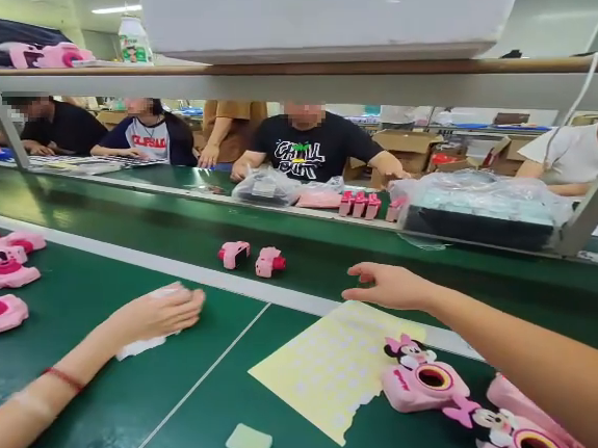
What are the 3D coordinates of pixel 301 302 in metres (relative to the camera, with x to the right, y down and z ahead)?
(0.003, 0.183, 0.572)

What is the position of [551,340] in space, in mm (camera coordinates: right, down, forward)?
(192, 118, 255)

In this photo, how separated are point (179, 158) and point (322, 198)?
1177mm

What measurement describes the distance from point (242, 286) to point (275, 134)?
3.937 feet

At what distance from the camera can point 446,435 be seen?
34.8 cm

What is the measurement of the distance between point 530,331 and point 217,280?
1.615 ft

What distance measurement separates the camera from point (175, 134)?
1846 millimetres

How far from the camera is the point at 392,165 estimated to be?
135.4cm

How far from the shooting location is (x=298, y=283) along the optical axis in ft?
4.99

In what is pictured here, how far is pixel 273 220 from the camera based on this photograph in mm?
1034

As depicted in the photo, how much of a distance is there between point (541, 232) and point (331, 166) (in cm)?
93.9

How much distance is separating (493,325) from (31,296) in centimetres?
73.0

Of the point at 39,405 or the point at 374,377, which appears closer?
the point at 39,405

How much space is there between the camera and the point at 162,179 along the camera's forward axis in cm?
190.0

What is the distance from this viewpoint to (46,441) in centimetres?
32.3

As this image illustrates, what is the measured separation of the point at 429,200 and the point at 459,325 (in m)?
0.62

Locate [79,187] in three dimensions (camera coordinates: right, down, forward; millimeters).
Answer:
(-1011, -220, 1460)

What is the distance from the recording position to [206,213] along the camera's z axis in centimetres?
113.9

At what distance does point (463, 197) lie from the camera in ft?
2.89
